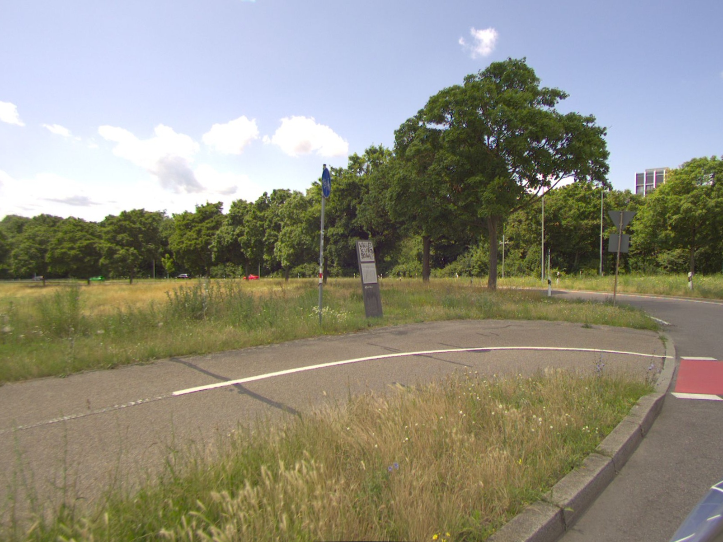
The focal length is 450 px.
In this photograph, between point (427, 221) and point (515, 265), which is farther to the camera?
point (515, 265)

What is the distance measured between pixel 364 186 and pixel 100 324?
3094 cm

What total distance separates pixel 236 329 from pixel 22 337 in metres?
3.15

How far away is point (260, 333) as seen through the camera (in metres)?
7.90

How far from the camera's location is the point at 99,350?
20.8 feet

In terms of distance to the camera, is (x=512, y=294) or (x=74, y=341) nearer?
(x=74, y=341)

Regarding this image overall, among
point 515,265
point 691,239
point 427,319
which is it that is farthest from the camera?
point 515,265

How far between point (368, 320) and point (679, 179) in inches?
1942

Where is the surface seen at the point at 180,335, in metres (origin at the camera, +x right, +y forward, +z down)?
(-2.98, 7.45, 1.03)

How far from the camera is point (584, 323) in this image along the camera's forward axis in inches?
461

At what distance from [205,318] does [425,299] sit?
26.2 ft

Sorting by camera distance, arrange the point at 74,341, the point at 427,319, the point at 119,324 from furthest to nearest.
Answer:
the point at 427,319 → the point at 119,324 → the point at 74,341

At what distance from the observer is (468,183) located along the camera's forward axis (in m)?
17.9

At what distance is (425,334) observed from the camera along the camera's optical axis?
908cm

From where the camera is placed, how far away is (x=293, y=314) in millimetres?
9114

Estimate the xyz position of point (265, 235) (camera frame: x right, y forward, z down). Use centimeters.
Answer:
(-1267, 5961, -460)

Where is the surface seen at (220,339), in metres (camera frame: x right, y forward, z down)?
(-2.28, 7.31, 1.07)

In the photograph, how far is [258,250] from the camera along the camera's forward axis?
6962 centimetres

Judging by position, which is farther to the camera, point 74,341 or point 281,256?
point 281,256

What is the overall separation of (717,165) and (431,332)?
5085 centimetres

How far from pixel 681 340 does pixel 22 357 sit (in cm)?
1204

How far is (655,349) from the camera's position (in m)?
8.46

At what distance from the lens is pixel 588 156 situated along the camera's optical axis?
65.6 ft
